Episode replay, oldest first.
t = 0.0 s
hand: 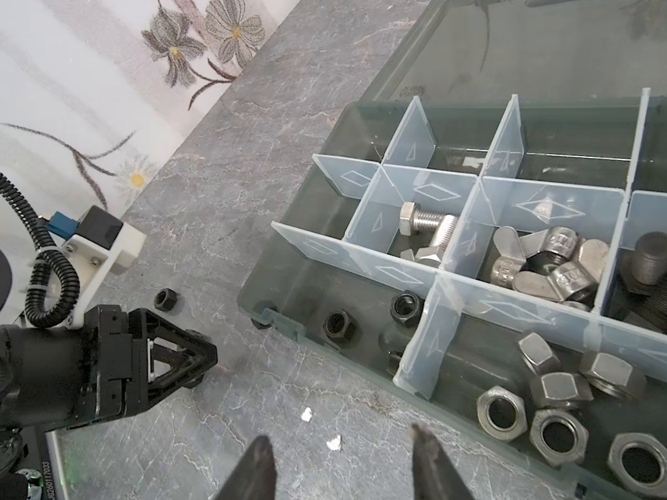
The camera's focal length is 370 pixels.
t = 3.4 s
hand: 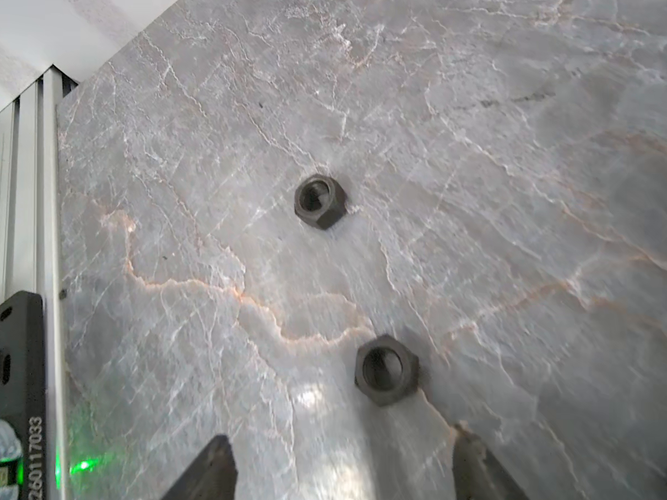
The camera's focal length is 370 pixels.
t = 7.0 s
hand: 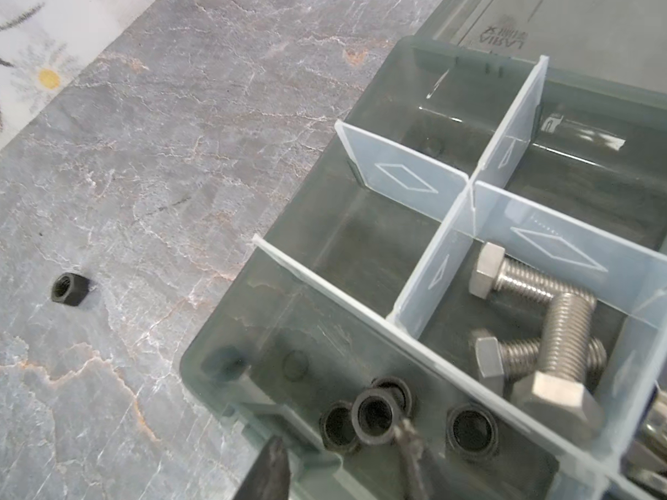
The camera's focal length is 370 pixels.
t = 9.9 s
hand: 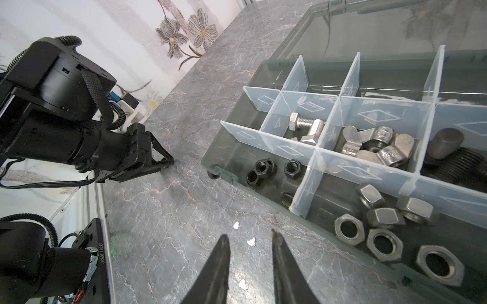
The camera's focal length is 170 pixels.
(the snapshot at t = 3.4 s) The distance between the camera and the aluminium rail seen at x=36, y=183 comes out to 11 inches.
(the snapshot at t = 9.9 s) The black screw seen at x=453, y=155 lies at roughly 6 inches from the camera.
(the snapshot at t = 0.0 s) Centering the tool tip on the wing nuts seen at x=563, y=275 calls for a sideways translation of 5 inches right.
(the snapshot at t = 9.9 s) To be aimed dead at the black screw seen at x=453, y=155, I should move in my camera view up.
